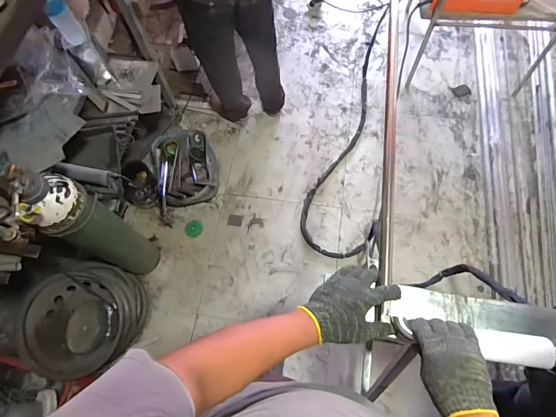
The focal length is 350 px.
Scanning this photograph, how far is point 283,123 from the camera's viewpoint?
195.6 centimetres

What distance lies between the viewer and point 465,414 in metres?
0.489

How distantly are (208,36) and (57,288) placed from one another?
1.174m

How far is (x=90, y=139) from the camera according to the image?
1.477 meters

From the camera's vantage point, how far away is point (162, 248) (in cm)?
170.3

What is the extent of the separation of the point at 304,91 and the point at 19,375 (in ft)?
6.090

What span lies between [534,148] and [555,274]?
0.694 m

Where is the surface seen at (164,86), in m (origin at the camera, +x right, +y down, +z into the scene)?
(-0.638, -0.688, 1.975)

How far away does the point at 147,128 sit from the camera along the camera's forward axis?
198.4 centimetres

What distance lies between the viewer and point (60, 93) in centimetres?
120.7

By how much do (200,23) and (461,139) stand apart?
4.683ft

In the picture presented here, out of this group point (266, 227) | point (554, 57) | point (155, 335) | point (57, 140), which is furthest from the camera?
point (554, 57)

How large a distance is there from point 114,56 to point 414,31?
5.631 feet

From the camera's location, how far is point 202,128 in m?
1.961

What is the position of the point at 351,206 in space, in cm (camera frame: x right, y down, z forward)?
(37.0, -1.0, 176.2)

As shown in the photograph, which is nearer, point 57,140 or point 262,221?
point 57,140

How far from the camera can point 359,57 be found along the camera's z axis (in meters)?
2.116

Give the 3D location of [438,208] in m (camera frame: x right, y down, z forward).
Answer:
(0.793, -0.002, 1.731)

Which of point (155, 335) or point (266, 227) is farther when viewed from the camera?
point (266, 227)

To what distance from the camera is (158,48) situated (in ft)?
6.929

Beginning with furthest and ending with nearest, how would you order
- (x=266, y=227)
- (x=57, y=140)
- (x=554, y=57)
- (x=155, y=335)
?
(x=554, y=57)
(x=266, y=227)
(x=155, y=335)
(x=57, y=140)

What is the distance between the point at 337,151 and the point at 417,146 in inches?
16.93

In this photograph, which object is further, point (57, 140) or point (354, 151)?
point (354, 151)
